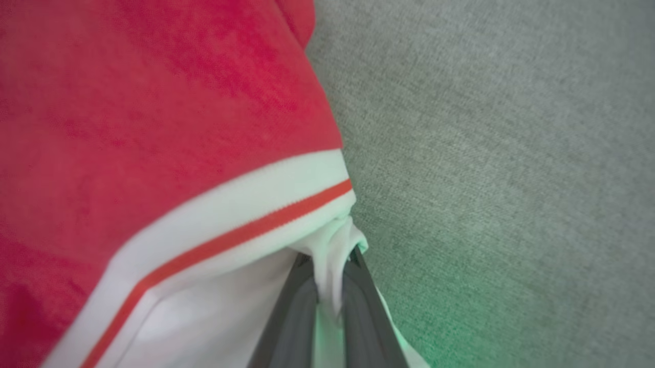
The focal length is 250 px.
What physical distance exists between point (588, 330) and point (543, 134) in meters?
0.079

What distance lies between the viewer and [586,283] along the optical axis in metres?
0.094

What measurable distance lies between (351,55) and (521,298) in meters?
0.107

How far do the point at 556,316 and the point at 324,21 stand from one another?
0.457 feet

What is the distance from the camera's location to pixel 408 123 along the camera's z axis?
91 millimetres

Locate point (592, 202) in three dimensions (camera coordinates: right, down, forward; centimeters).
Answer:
(10.8, 0.8, 9.8)

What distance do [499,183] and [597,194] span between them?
0.157 ft

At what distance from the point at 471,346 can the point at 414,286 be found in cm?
3.0

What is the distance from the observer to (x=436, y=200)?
89 mm

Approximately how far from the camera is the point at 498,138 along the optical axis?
0.094m

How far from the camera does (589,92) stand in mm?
104

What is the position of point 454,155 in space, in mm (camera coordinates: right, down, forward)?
(47, -10, 91)

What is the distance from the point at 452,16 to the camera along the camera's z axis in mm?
99

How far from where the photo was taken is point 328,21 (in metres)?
0.091

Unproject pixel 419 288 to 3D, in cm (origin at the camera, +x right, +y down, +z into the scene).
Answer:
(3.2, 3.6, 8.5)

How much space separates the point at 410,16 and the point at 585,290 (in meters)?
0.127

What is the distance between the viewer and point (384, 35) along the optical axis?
0.305 ft

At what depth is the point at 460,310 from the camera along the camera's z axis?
3.39 inches
